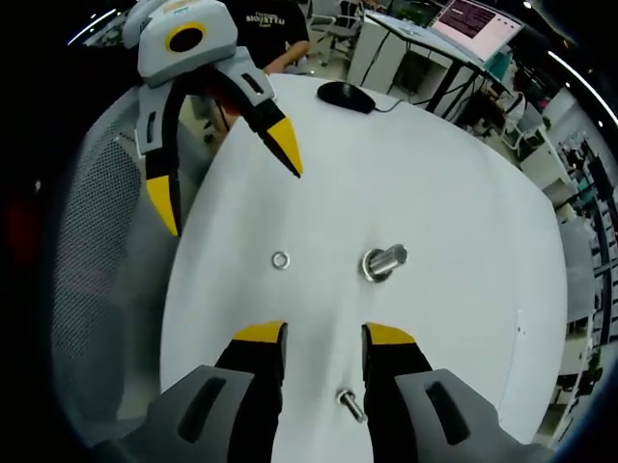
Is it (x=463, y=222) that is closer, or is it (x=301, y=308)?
(x=301, y=308)

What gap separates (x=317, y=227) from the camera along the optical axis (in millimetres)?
233

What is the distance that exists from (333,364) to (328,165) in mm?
244

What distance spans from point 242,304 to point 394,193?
23.6 cm

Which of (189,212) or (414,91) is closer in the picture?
(189,212)

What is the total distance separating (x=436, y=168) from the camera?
299mm

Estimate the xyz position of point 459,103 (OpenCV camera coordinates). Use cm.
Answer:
(135.3, -125.6, 127.2)

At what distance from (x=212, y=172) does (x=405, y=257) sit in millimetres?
252

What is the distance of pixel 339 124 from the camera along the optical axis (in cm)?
30.0

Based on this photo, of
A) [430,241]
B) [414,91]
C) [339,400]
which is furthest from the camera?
[414,91]

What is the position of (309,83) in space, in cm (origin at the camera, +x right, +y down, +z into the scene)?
(-1.4, -31.9, 34.1)

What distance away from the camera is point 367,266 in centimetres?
20.7

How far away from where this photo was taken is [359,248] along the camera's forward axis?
0.231 metres

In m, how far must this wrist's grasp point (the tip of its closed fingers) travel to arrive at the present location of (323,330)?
0.079

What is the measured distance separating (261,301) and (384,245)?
0.506 feet

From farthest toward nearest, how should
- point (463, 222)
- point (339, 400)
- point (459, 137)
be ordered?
point (459, 137)
point (463, 222)
point (339, 400)

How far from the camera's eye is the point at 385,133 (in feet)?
1.011

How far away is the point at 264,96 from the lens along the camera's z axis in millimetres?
130

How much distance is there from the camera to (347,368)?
18.4 centimetres

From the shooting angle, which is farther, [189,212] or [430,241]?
[430,241]

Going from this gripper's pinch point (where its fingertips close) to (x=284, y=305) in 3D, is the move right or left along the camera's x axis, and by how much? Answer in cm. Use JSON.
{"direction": "left", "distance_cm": 3.6}

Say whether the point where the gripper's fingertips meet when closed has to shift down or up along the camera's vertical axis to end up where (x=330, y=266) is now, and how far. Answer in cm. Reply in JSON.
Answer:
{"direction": "up", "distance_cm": 2.9}

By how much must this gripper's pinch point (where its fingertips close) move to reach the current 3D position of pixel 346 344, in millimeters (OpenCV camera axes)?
(28, 53, 68)

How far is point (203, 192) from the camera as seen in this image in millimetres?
232

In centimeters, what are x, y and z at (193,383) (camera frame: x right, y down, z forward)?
(-4.3, 5.2, 4.8)

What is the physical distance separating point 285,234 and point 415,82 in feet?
7.212

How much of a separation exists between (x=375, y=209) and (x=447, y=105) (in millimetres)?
1958
